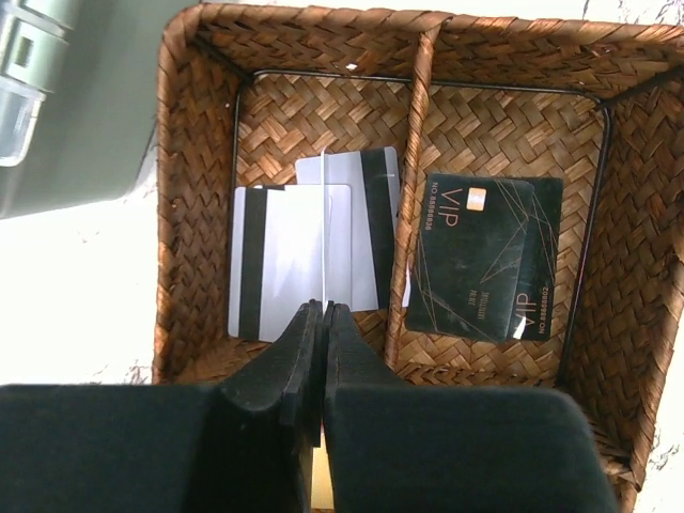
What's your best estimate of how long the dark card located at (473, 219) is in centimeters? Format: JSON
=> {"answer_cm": 8.5}
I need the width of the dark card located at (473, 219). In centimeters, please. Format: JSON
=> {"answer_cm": 5.4}
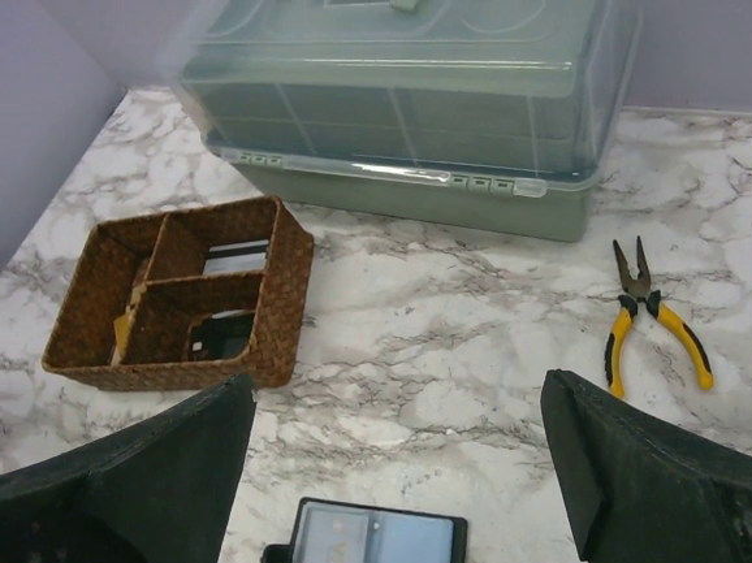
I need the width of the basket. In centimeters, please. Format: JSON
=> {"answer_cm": 27.4}
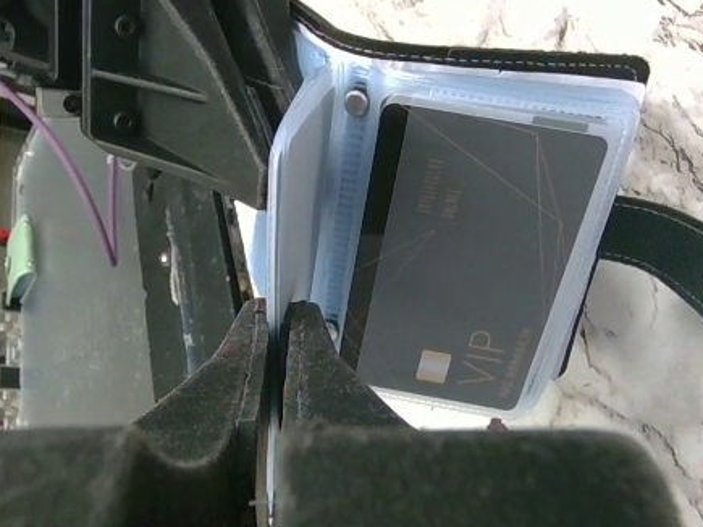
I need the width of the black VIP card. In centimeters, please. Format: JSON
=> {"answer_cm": 5.4}
